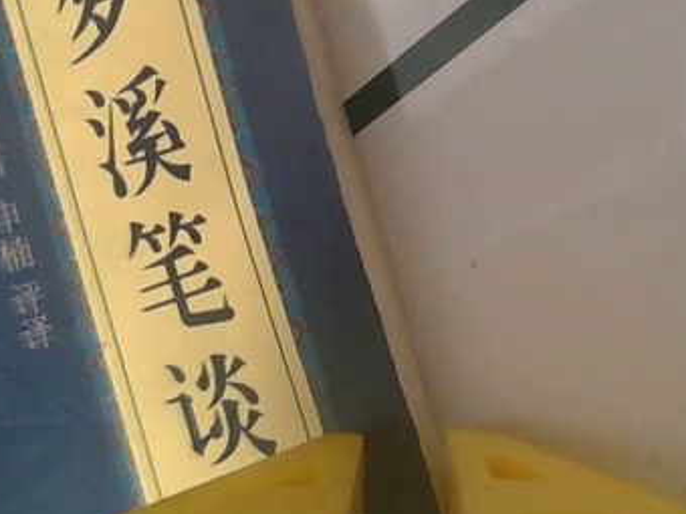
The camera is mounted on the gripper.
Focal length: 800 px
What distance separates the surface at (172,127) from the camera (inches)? Approximately 3.7 inches
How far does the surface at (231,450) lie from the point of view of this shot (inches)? Approximately 4.0 inches
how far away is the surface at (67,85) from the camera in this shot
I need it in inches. Approximately 4.0 inches
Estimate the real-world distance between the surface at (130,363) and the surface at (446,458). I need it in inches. Approximately 1.7 inches
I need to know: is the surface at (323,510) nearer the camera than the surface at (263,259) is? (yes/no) Yes
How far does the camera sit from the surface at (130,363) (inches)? Approximately 4.2 inches
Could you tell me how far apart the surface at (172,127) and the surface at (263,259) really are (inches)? Approximately 0.8 inches
